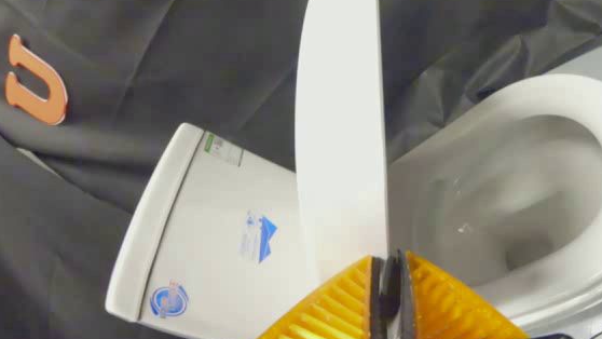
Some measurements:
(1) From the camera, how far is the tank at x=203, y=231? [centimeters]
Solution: About 46.1 cm.
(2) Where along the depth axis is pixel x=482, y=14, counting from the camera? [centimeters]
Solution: 82.6 cm, roughly.
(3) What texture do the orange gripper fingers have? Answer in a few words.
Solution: Ribbed, with parallel ridges
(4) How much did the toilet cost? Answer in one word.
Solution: Unknown
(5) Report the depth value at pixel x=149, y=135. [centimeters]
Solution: 111.5 cm.
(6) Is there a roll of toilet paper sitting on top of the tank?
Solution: No, there is no roll of toilet paper on the tank.
